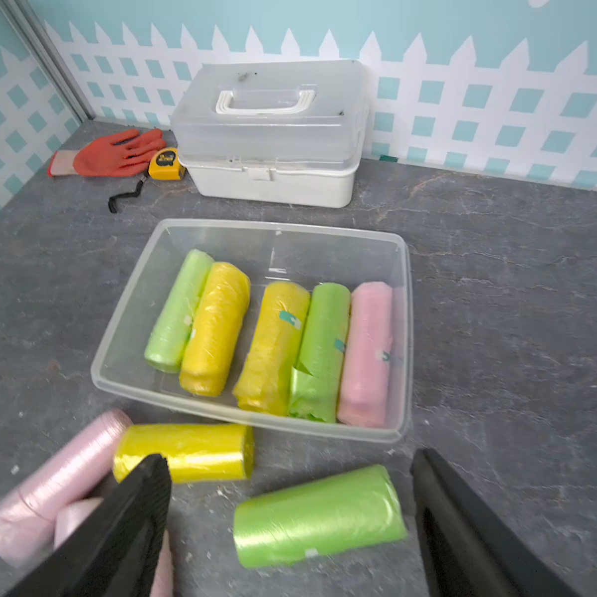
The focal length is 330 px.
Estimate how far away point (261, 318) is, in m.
0.37
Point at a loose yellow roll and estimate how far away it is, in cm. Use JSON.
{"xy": [187, 453], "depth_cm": 31.6}
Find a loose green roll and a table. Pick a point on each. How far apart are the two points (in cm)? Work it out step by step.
Loose green roll: at (319, 517), depth ≈ 28.4 cm
Table: at (566, 361), depth ≈ 36.2 cm
Gap in the image plane ≈ 29.6 cm
Depth gap = 36.2 - 28.4 = 7.8 cm
Straight-line distance = √(gap in the image plane² + depth gap²) = √(29.6² + 7.8²) = 30.6 cm
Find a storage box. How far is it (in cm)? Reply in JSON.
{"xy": [274, 228], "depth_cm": 39.3}
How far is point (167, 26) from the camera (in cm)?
55.4
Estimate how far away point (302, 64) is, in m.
0.49
